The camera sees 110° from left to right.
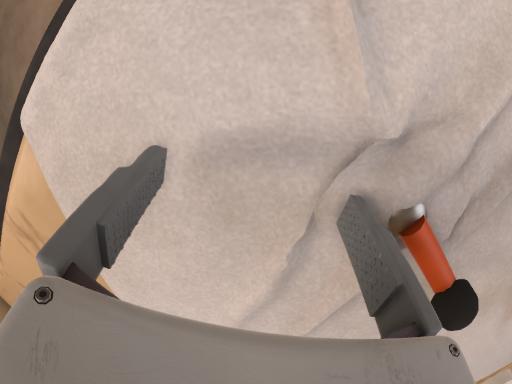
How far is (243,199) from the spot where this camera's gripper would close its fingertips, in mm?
30

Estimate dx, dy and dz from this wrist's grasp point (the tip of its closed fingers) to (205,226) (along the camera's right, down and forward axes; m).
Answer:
(-0.037, 0.027, 0.041)

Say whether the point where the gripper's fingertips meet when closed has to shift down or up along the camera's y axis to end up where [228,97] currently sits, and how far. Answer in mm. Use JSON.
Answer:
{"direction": "up", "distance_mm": 52}

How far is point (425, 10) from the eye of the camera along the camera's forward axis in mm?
107

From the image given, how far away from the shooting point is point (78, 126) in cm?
15.7

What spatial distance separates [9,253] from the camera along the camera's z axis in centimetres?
24.5

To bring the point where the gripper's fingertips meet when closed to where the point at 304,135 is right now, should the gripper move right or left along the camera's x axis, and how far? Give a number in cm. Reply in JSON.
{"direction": "right", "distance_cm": 2.7}

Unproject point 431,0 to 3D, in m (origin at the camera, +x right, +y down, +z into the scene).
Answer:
(0.104, -0.113, 0.103)

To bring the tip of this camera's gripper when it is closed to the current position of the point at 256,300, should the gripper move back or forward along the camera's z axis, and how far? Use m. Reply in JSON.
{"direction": "forward", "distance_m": 0.059}

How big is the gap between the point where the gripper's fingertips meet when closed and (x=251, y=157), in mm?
24

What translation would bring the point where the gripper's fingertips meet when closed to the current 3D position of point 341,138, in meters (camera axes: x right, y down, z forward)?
(0.050, -0.030, 0.004)

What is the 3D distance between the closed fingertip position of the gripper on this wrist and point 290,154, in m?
0.03

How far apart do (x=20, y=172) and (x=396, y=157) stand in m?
0.31

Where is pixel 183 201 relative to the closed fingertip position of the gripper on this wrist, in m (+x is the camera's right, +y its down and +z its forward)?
(-0.051, 0.009, 0.033)

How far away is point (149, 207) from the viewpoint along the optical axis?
184 millimetres

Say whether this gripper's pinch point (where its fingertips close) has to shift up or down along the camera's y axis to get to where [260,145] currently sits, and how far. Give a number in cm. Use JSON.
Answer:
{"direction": "up", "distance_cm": 2.6}

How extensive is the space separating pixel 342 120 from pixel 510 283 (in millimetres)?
304

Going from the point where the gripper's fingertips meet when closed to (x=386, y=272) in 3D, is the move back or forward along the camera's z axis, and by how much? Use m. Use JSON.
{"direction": "back", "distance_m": 0.050}

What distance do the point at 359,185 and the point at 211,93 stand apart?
102mm

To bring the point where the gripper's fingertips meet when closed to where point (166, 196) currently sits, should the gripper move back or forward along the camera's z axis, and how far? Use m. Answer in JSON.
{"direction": "forward", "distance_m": 0.032}
